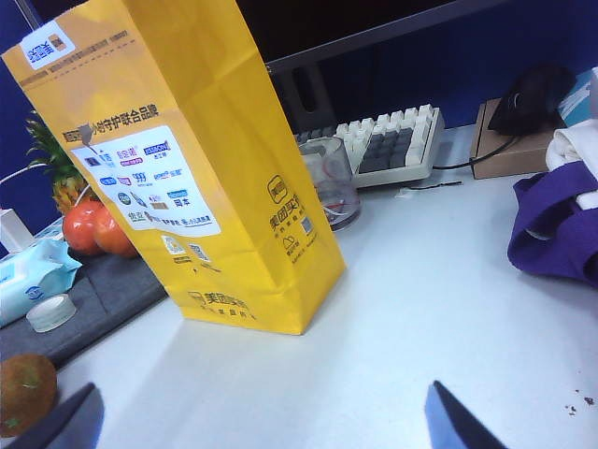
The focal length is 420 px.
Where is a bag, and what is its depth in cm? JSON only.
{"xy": [192, 161], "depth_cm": 28.8}
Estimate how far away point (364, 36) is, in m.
0.468
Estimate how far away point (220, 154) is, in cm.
29.2
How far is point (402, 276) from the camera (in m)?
0.383
